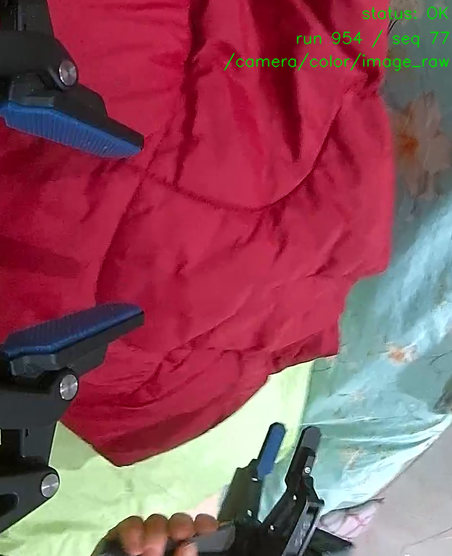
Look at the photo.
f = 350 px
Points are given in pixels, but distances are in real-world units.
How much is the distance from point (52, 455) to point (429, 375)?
About 0.551 m
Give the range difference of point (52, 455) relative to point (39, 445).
About 0.252 m
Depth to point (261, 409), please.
About 0.613 m
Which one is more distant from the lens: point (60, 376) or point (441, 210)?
Point (441, 210)
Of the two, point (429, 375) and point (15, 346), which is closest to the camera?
Point (15, 346)
